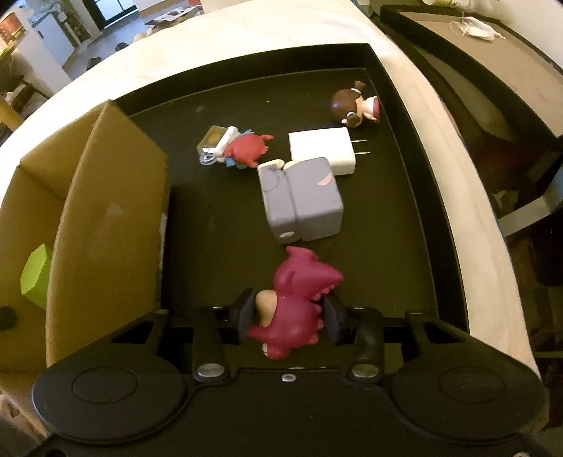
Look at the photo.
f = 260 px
Starting at the red crab toy at (249, 146) and applying the offset to the brown-haired doll twice, on which side of the brown-haired doll do you land, right or left?
Answer:
Right.
If a line-scan sensor read this frame column by column starting from the right edge, which would it capture first, the red crab toy at (249, 146) or the brown-haired doll?
Answer:
The brown-haired doll.
